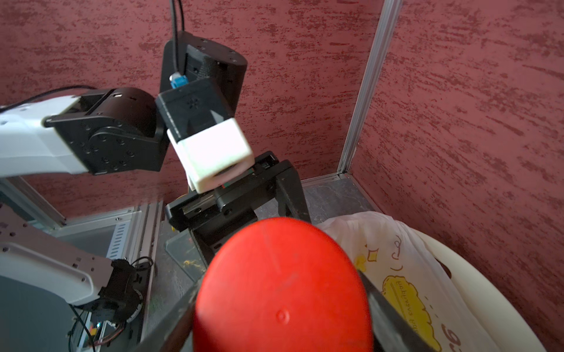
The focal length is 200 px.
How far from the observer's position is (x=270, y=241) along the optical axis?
7.5cm

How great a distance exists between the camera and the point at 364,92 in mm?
662

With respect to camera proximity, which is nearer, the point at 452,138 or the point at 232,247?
the point at 232,247

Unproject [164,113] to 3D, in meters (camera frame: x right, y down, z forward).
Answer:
(-0.053, -0.026, 0.092)

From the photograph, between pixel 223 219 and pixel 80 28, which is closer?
pixel 223 219

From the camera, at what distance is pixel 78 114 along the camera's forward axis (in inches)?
6.54

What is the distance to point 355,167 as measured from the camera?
32.45 inches

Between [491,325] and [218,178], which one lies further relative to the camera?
[491,325]

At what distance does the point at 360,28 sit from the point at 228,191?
0.611 metres

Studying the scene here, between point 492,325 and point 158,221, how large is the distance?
0.759m

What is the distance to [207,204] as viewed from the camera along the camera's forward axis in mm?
163

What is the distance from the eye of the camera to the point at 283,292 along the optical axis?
0.222 ft

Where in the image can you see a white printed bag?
(397, 259)

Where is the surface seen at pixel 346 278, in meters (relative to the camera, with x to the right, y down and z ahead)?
(0.024, 0.036, 0.071)

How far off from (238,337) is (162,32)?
543mm

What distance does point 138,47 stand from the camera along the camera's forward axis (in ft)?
1.395

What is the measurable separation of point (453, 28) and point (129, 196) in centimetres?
95.5

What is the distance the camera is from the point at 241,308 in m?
0.066
